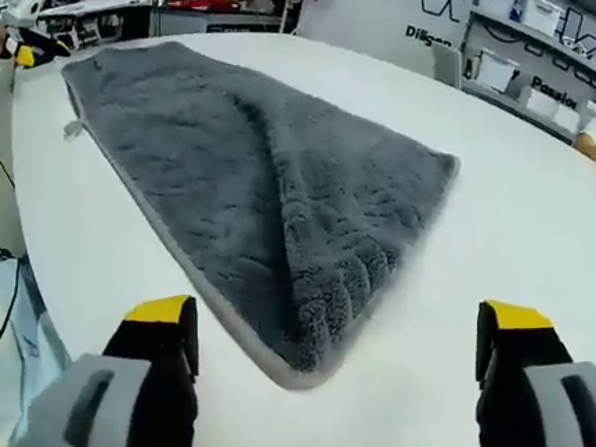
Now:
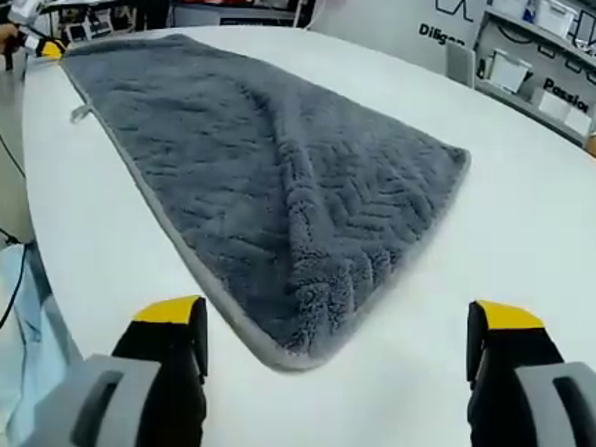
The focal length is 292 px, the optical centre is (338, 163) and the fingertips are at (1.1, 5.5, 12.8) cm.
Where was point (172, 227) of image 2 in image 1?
[178, 249]
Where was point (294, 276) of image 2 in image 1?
[293, 296]
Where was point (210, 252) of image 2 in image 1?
[220, 274]
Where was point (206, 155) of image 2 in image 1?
[204, 172]
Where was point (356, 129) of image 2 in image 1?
[345, 138]
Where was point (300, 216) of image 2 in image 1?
[291, 233]
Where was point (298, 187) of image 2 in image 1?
[289, 201]
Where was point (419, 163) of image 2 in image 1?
[407, 172]
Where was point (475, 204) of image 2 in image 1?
[464, 208]
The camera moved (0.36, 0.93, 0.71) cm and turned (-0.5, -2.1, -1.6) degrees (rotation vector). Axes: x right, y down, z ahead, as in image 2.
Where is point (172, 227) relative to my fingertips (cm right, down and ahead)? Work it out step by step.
Match in image 1: (178, 249)
Lens distortion: too large to triangulate
Depth ≈ 15.8 cm
Right of the camera ≈ -10.3 cm
Down from the camera ≈ 4.0 cm
Offset = (right, down, depth) - fingertips = (-10.3, 4.0, 15.8) - (1.1, 5.5, 12.8) = (-11.4, -1.5, 3.0) cm
Would the fingertips close on that exact spot? no
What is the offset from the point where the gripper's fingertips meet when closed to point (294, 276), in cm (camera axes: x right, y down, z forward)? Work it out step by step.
Match in image 1: (293, 296)
Lens distortion: too large to triangulate
Depth ≈ 14.9 cm
Right of the camera ≈ -2.3 cm
Down from the camera ≈ 6.1 cm
Offset = (right, down, depth) - fingertips = (-2.3, 6.1, 14.9) - (1.1, 5.5, 12.8) = (-3.4, 0.6, 2.1) cm
Would the fingertips close on that exact spot? no
